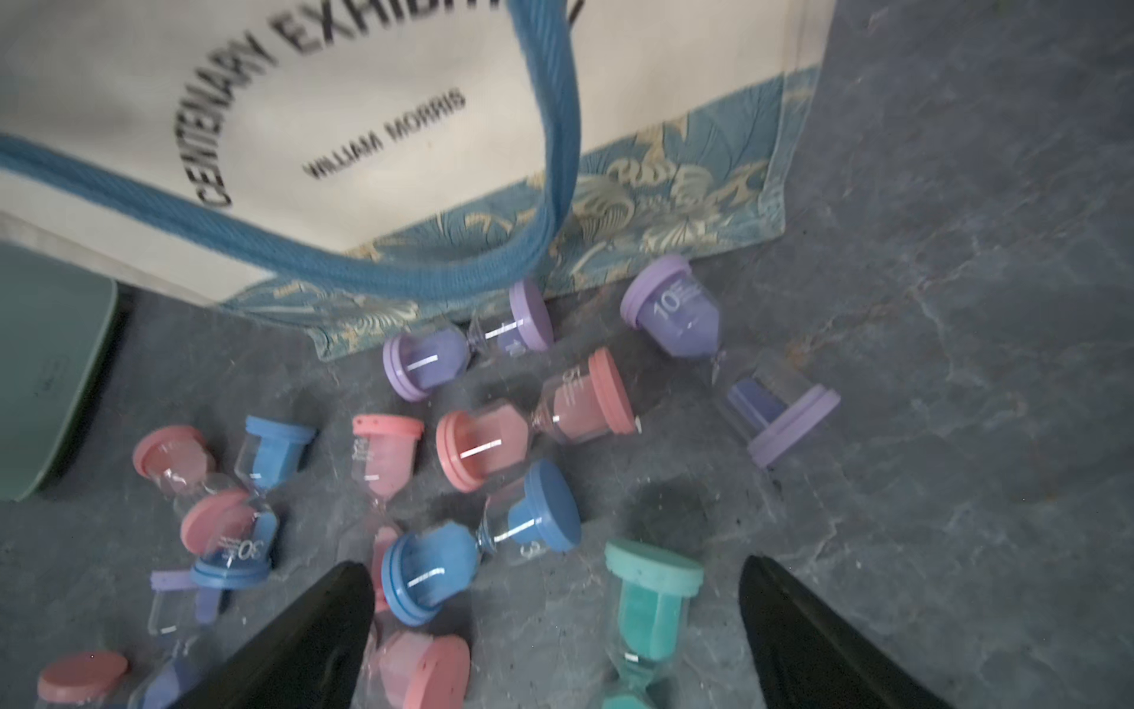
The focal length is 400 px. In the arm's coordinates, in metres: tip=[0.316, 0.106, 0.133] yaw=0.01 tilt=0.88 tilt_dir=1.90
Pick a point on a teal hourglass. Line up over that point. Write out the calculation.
Teal hourglass: at (651, 604)
Where the gripper would land: (629, 550)
Error right in the image ≈ 0.007 m
Error up in the image ≈ -0.020 m
Image right, in the arm's axes = (cos(yaw), sin(yaw)) = (cos(0.01), sin(0.01)) = (1.000, 0.010)
Image up, in the arm's axes = (-sin(yaw), cos(yaw)) = (-0.010, 1.000)
Move = error right × image right + error up × image up = 0.007 × (1.000, 0.010) + (-0.020) × (-0.010, 1.000) = (0.007, -0.020) m
Goal = tip + move = (0.316, 0.106) + (0.007, -0.020) = (0.323, 0.086) m
Distance to move = √(0.007² + (-0.020)²) = 0.021 m
Lined up already (within 0.02 m)? 0.021 ≥ 0.02, so no
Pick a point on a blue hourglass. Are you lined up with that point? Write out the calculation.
Blue hourglass: at (479, 547)
Where the gripper would land: (629, 550)
Error right in the image ≈ -0.083 m
Error up in the image ≈ -0.002 m
Image right, in the arm's axes = (cos(yaw), sin(yaw)) = (cos(0.01), sin(0.01)) = (1.000, 0.010)
Image up, in the arm's axes = (-sin(yaw), cos(yaw)) = (-0.010, 1.000)
Move = error right × image right + error up × image up = -0.083 × (1.000, 0.010) + (-0.002) × (-0.010, 1.000) = (-0.083, -0.003) m
Goal = tip + move = (0.316, 0.106) + (-0.083, -0.003) = (0.233, 0.103) m
Distance to move = √((-0.083)² + (-0.003)²) = 0.083 m
Lined up (within 0.02 m)? 0.083 ≥ 0.02, so no
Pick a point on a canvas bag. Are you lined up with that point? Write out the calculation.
Canvas bag: at (154, 74)
Where the gripper would land: (629, 550)
Error right in the image ≈ -0.116 m
Error up in the image ≈ 0.135 m
Image right, in the arm's axes = (cos(yaw), sin(yaw)) = (cos(0.01), sin(0.01)) = (1.000, 0.010)
Image up, in the arm's axes = (-sin(yaw), cos(yaw)) = (-0.010, 1.000)
Move = error right × image right + error up × image up = -0.116 × (1.000, 0.010) + 0.135 × (-0.010, 1.000) = (-0.117, 0.134) m
Goal = tip + move = (0.316, 0.106) + (-0.117, 0.134) = (0.199, 0.240) m
Distance to move = √((-0.117)² + 0.134²) = 0.178 m
Lined up (within 0.02 m)? 0.178 ≥ 0.02, so no
